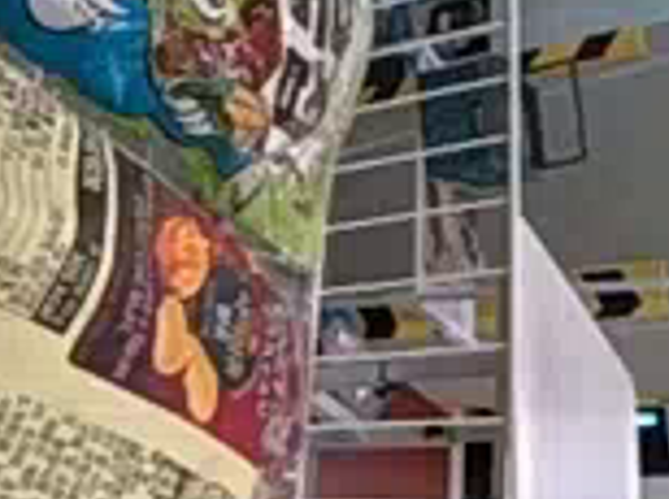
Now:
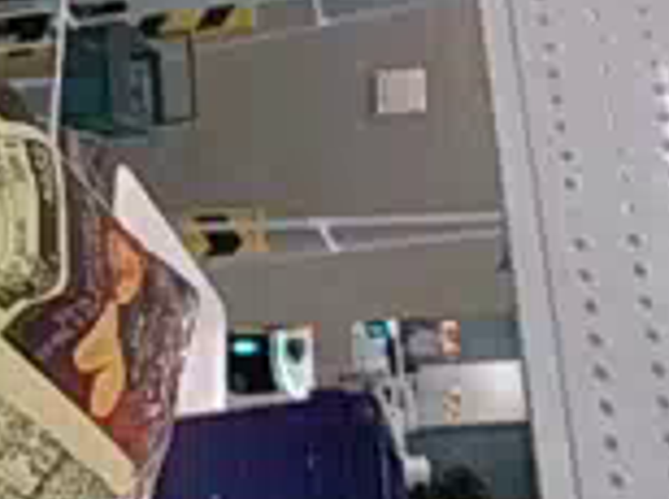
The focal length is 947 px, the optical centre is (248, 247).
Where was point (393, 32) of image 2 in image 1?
out of view
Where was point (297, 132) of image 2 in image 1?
out of view
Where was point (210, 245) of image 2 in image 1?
[602, 306]
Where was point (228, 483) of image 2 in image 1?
out of view
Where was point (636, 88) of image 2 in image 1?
out of view
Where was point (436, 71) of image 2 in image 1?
out of view
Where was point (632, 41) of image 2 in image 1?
out of view
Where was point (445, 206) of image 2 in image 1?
out of view
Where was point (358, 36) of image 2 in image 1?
out of view
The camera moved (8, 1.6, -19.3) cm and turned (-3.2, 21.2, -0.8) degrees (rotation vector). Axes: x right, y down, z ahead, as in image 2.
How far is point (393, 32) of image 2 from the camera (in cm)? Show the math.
Same point in image 1: out of view, so can't triangulate
Depth by eye ~ 247.0 cm
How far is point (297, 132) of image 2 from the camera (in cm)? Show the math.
Same point in image 1: out of view, so can't triangulate
Depth by eye ~ 244.5 cm
